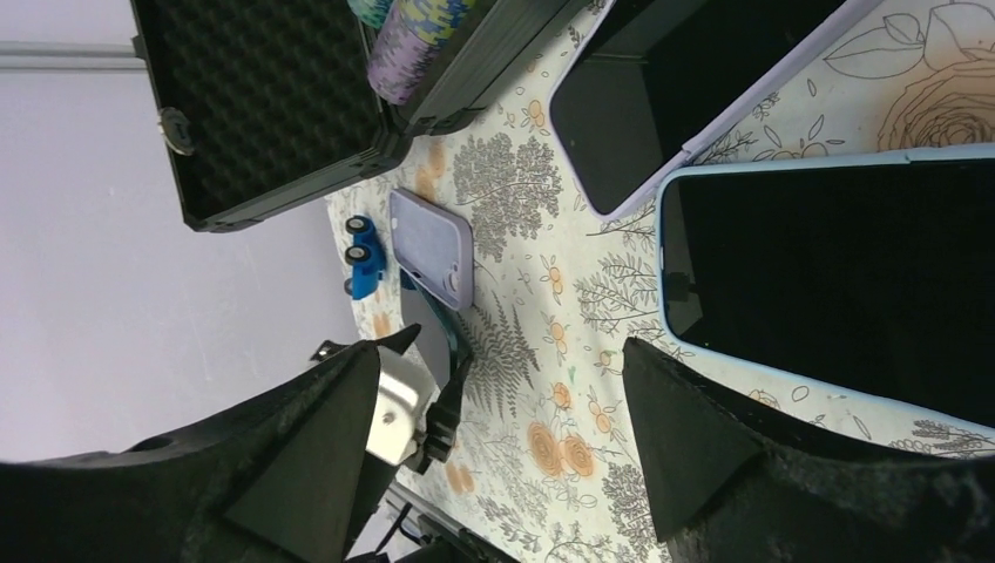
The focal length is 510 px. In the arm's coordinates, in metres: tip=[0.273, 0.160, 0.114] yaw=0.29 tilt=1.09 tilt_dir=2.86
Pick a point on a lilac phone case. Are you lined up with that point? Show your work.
Lilac phone case: at (682, 158)
Spot straight below the gripper: (714, 285)
Offset right in the picture ≈ -0.023 m
Offset up in the picture ≈ 0.045 m
Picture right, in the arm's axes = (cos(yaw), sin(yaw)) = (cos(0.29), sin(0.29)) = (0.958, 0.286)
Picture up, in the arm's axes = (-sin(yaw), cos(yaw)) = (-0.286, 0.958)
Move = offset right × picture right + offset up × picture up = -0.023 × (0.958, 0.286) + 0.045 × (-0.286, 0.958) = (-0.035, 0.037) m
Target = tip + move = (0.273, 0.160) + (-0.035, 0.037) = (0.238, 0.197) m
Distance to move = √((-0.035)² + 0.037²) = 0.051 m
Lined up (within 0.02 m)? 0.051 ≥ 0.02, so no
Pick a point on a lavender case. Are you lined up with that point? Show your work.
Lavender case: at (620, 205)
Spot straight below the gripper: (714, 285)
Offset right in the picture ≈ -0.054 m
Offset up in the picture ≈ 0.021 m
Picture right, in the arm's axes = (cos(yaw), sin(yaw)) = (cos(0.29), sin(0.29)) = (0.958, 0.286)
Picture up, in the arm's axes = (-sin(yaw), cos(yaw)) = (-0.286, 0.958)
Move = offset right × picture right + offset up × picture up = -0.054 × (0.958, 0.286) + 0.021 × (-0.286, 0.958) = (-0.058, 0.005) m
Target = tip + move = (0.273, 0.160) + (-0.058, 0.005) = (0.215, 0.165) m
Distance to move = √((-0.058)² + 0.005²) = 0.058 m
Lined up (within 0.02 m)? 0.058 ≥ 0.02, so no
